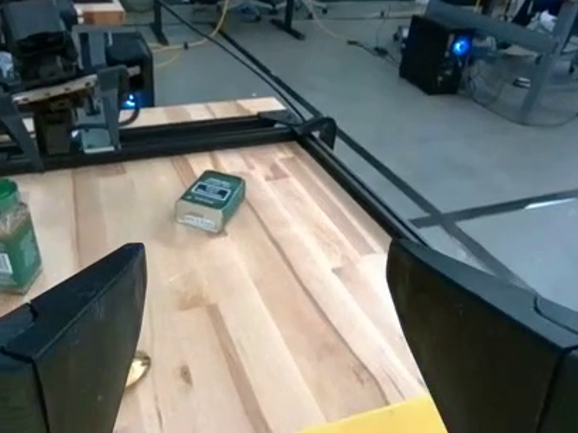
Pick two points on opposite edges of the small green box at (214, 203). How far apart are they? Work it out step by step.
Physical size ≈ 6.3 cm
Opposite edges: (190, 187), (232, 215)
Apparent size = √((232 − 190)² + (215 − 187)²) = 50 px
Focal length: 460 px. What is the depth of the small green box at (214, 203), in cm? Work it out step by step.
Distance from the camera = focal length × physical size ÷ apparent size = 460 × 6.3 ÷ 50 = 58.0 cm
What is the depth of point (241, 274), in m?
0.480
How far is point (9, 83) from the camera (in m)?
0.420
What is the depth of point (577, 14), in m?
2.764
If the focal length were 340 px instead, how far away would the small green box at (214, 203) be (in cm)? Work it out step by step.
Distance from the camera = focal length × physical size ÷ apparent size = 340 × 6.3 ÷ 50 = 42.8 cm
